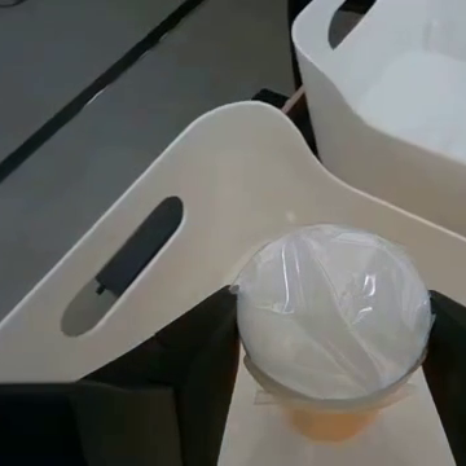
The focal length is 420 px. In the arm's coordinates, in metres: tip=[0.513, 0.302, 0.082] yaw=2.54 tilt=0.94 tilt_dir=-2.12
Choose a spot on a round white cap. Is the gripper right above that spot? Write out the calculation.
Round white cap: at (330, 310)
Going straight down, the gripper lands at: (335, 309)
Offset right in the image ≈ -0.002 m
Offset up in the image ≈ -0.008 m
Image right, in the arm's axes = (cos(yaw), sin(yaw)) = (cos(2.54), sin(2.54)) = (-0.824, 0.566)
Image up, in the arm's axes = (-sin(yaw), cos(yaw)) = (-0.566, -0.824)
Move = offset right × image right + offset up × image up = -0.002 × (-0.824, 0.566) + (-0.008) × (-0.566, -0.824) = (0.006, 0.005) m
New position = tip + move = (0.513, 0.302) + (0.006, 0.005) = (0.519, 0.307) m
Distance to move = √(0.006² + 0.005²) = 0.008 m
Lined up (within 0.02 m)? 0.008 < 0.02, so yes
